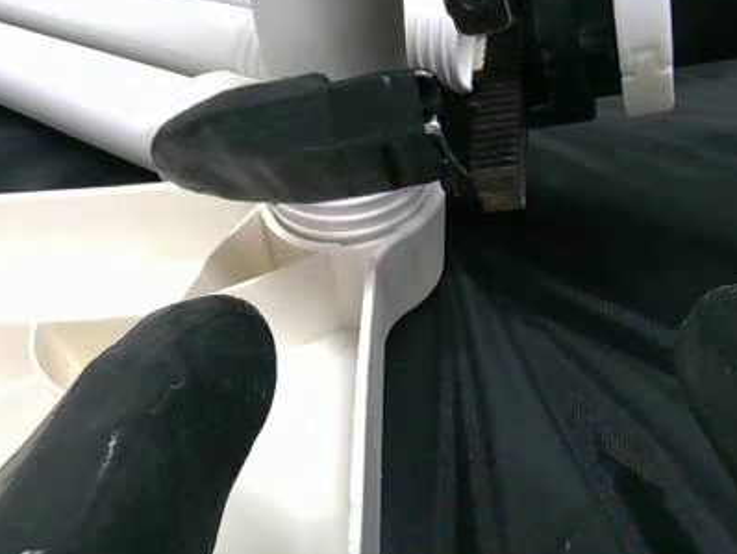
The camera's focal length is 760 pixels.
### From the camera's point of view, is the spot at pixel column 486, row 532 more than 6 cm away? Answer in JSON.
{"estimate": true}

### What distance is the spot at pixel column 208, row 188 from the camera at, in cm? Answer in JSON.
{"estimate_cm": 16.5}

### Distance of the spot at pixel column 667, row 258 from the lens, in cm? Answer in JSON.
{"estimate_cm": 20.1}

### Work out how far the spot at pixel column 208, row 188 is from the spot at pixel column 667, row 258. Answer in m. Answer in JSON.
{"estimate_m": 0.122}

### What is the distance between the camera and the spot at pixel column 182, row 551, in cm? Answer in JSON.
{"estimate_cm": 6.9}

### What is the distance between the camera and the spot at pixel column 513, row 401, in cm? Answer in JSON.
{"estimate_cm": 17.2}

